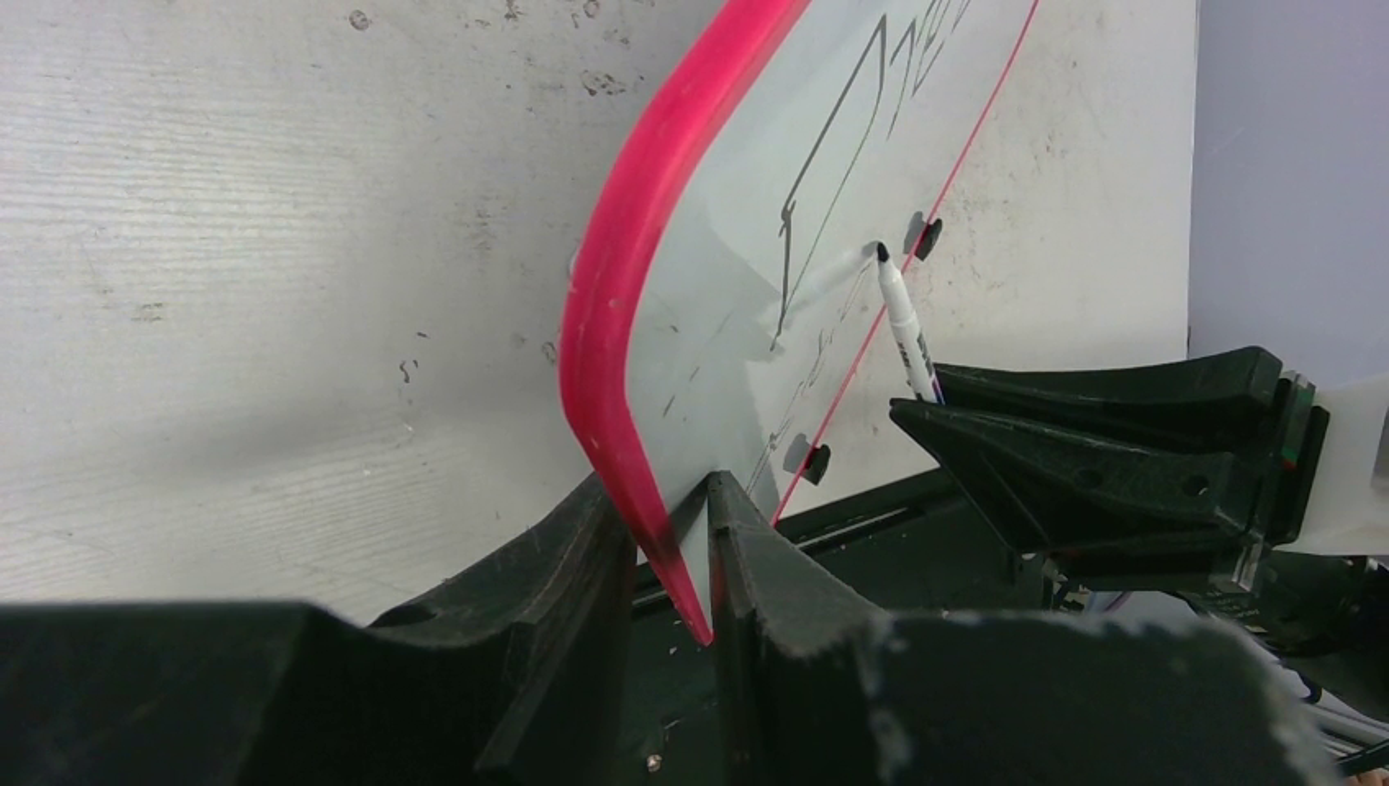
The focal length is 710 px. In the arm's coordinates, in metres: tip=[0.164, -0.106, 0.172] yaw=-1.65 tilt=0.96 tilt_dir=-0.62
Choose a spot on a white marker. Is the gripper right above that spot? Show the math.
White marker: pixel (932, 397)
Going straight down, the gripper lands at: (434, 408)
Error right in the image ≈ 0.164 m
Error up in the image ≈ 0.005 m
Image right, in the arm's axes = (cos(yaw), sin(yaw)) = (cos(-1.65), sin(-1.65)) = (-0.079, -0.997)
Image up, in the arm's axes = (-sin(yaw), cos(yaw)) = (0.997, -0.079)
Move = error right × image right + error up × image up = 0.164 × (-0.079, -0.997) + 0.005 × (0.997, -0.079) = (-0.008, -0.164) m
New position = tip + move = (0.164, -0.106) + (-0.008, -0.164) = (0.156, -0.270) m
Length of the move = √((-0.008)² + (-0.164)²) = 0.164 m
Lined up (within 0.02 m)? 0.164 ≥ 0.02, so no
